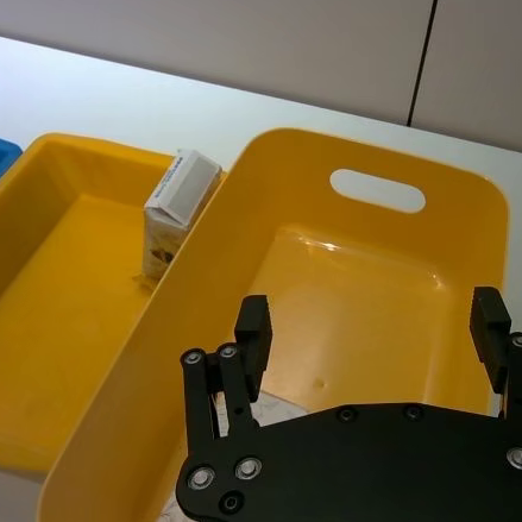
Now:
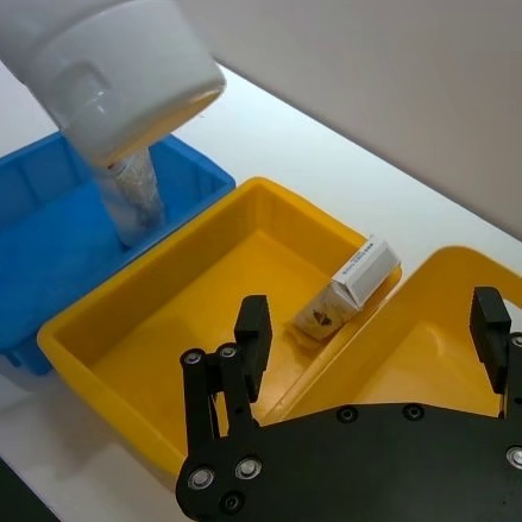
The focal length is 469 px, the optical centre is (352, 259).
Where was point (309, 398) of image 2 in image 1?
[154, 334]
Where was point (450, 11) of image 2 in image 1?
out of view
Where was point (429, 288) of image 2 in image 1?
[266, 186]
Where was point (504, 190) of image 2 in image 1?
[329, 71]
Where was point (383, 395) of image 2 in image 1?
hidden
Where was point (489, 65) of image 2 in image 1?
out of view
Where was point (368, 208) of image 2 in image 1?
[198, 136]
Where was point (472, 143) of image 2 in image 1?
[278, 30]
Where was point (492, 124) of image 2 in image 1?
[287, 0]
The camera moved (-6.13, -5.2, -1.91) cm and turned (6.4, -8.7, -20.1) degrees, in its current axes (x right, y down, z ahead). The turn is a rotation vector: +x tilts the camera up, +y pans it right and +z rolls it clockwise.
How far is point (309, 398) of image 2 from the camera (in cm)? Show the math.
Same point in image 1: (154, 334)
Lens distortion: small
With the camera's turn undone = (154, 334) rotated by (-6.4, 8.7, 20.1) degrees = (208, 324)
Disparity in x = 208 - 309 = -101 px
Pixels from centre = 208 - 352 = -144 px
Depth = (focal length * move right - pixels from centre * move ahead) / disparity = (469 * (-6.13) - (-144) * (-1.91)) / (-101) = (-2874.97 - 275.04) / (-101) = -3150.01 / (-101) = 31.2 cm
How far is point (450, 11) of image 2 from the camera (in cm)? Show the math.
Same point in image 1: out of view, so can't triangulate
Estimated depth ~ 44.8 cm
